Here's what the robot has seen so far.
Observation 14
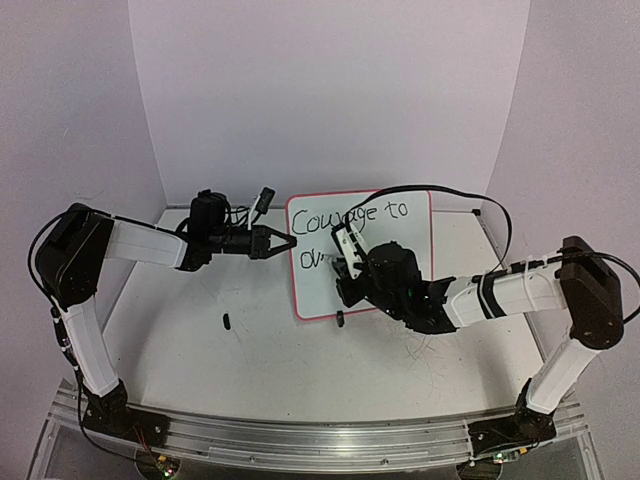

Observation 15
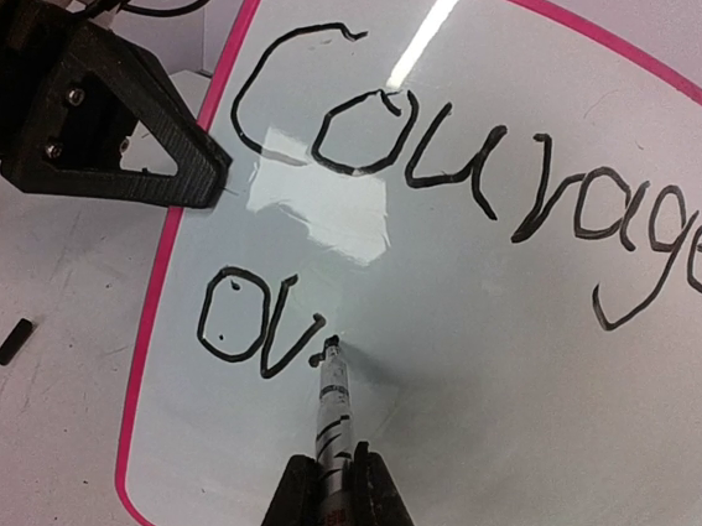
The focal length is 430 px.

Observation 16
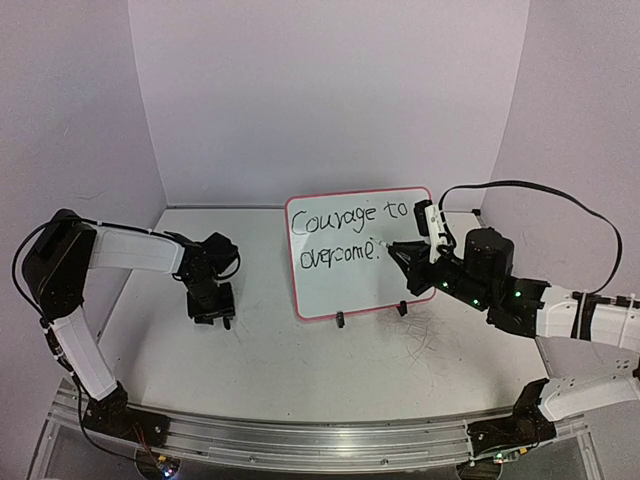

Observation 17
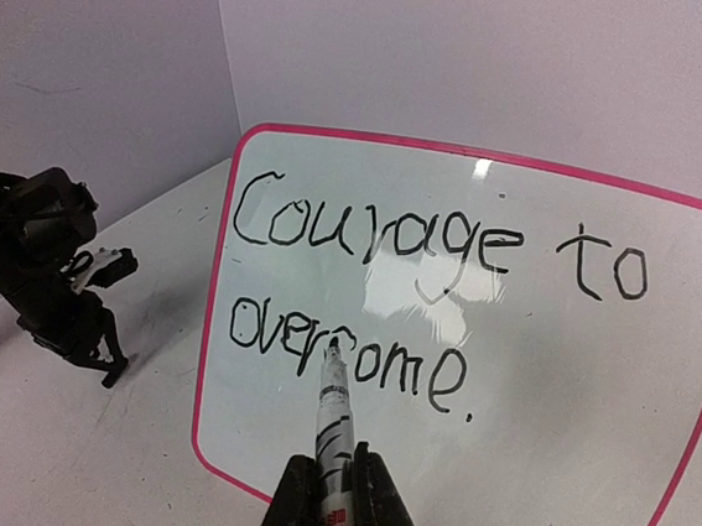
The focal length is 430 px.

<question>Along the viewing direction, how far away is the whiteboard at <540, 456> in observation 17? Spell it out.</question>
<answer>Twenty-three centimetres.</answer>
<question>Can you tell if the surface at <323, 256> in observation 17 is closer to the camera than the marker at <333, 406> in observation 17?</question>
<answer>No.</answer>
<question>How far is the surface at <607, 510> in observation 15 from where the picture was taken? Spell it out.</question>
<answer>Fourteen centimetres.</answer>
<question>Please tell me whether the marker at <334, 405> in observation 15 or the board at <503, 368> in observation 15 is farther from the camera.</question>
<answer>The board.</answer>
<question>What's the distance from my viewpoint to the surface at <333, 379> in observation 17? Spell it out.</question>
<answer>Thirteen centimetres.</answer>
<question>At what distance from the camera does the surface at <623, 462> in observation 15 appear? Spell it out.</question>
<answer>Fourteen centimetres.</answer>
